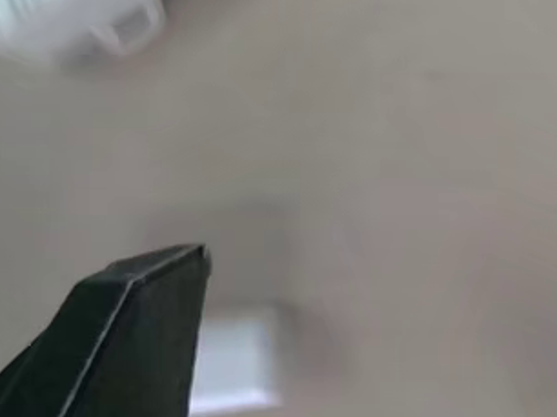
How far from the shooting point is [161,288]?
0.278ft

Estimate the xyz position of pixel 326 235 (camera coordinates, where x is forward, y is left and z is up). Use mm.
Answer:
(215, -15, -8)

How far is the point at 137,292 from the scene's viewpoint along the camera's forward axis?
7.8 centimetres

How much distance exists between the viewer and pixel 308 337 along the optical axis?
0.705 feet

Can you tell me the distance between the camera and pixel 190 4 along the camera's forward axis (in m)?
0.214

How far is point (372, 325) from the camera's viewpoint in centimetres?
21.2

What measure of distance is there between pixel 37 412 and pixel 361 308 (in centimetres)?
15.6

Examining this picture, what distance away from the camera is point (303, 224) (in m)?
0.216

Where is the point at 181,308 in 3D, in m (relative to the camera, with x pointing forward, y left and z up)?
(0.093, 0.012, -0.013)

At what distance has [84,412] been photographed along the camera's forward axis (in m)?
0.066

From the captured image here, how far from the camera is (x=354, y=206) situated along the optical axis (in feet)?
0.703
